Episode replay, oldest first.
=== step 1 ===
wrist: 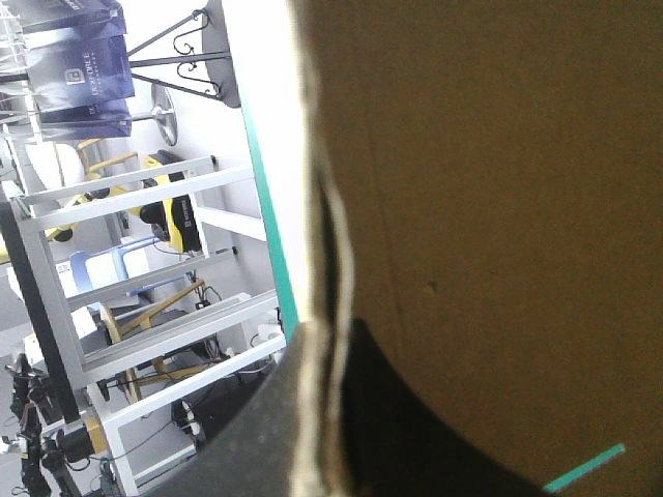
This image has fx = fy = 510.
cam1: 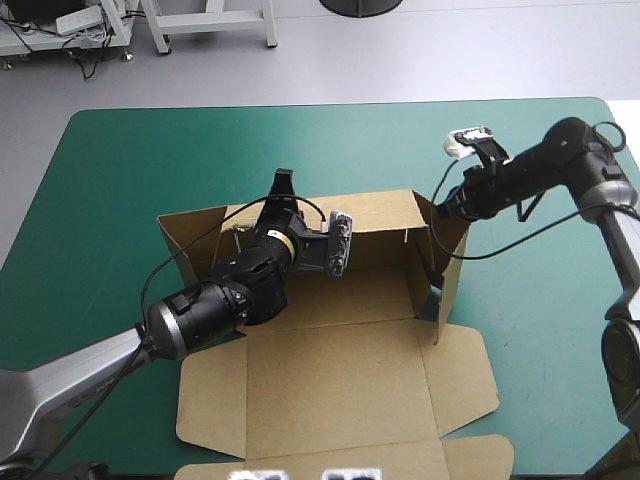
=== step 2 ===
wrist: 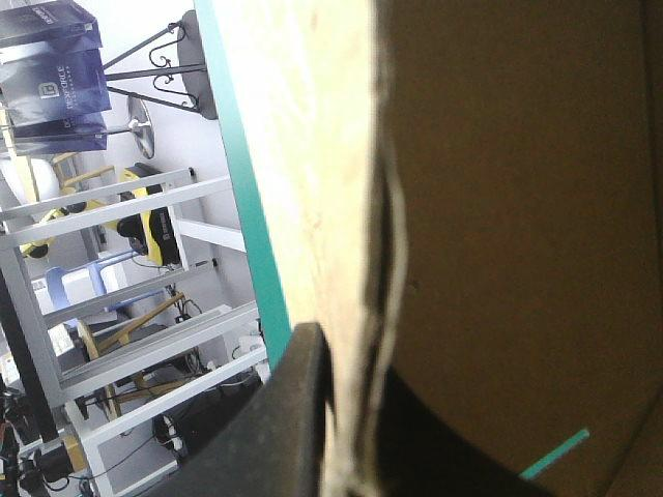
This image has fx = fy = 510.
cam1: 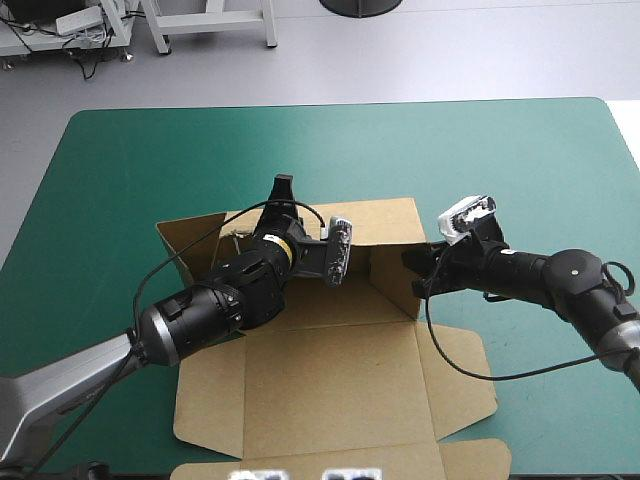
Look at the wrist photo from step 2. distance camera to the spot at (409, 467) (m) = 0.06
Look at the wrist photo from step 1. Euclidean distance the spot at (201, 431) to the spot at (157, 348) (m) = 0.62
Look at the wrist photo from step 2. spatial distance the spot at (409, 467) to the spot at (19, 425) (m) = 3.57
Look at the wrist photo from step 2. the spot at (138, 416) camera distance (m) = 3.03
